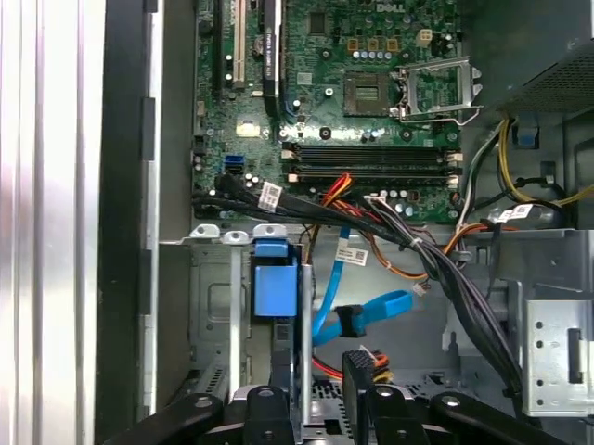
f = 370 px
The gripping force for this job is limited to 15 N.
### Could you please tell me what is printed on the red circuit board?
The circuit board is actually green, and it has DELL printed on it.

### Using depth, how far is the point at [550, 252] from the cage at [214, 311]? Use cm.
26.8 centimetres

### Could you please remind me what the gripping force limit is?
15 N.

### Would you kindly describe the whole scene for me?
An opened metal computer case holds a green motherboard at the top, with an open processor socket and a row of dark memory slots. Bundles of black and coloured cables run across the middle, near some bright blue plastic parts and a blue cable. Black gripper parts are visible along the bottom edge, and a ridged, shiny metal surface lies on the left.

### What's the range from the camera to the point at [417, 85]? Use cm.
34.1 centimetres

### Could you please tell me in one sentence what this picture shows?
It shows the inside of an open desktop computer seen from above, with a gripper reaching in at the bottom edge.

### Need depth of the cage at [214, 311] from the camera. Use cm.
34.3 centimetres

